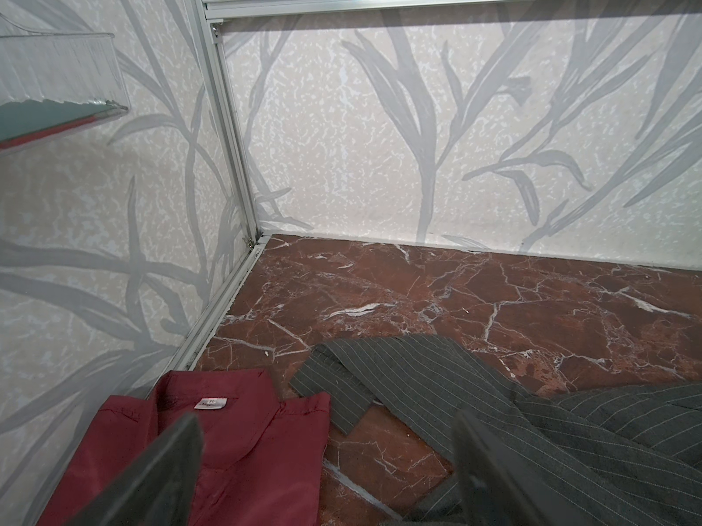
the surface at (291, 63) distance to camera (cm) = 49.6
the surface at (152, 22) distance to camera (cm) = 38.5
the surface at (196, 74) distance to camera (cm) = 48.0
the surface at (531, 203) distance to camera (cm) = 58.9
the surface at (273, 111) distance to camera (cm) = 54.5
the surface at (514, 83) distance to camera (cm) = 48.1
